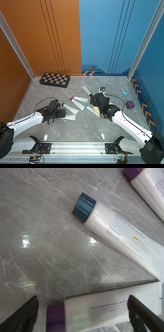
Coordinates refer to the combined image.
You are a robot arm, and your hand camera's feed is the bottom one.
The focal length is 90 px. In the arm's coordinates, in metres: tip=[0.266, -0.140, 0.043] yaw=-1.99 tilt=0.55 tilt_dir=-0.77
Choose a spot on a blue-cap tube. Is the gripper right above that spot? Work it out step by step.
Blue-cap tube: at (118, 235)
Where the gripper would land: (79, 289)
Offset right in the picture: about 0.042 m
Offset up in the picture: about 0.065 m
Picture right, in the arm's axes = (cos(yaw), sin(yaw)) = (cos(-1.99), sin(-1.99)) = (-0.407, -0.913)
Picture up, in the arm's axes = (-sin(yaw), cos(yaw)) = (0.913, -0.407)
Move = offset right * picture right + offset up * picture up = 0.042 * (-0.407, -0.913) + 0.065 * (0.913, -0.407) = (0.042, -0.065) m
Target = tip + move = (0.266, -0.140) + (0.042, -0.065) = (0.308, -0.205) m
Length of the move = sqrt(0.042^2 + (-0.065)^2) = 0.077 m
Lined up (within 0.02 m)? 0.077 >= 0.02, so no
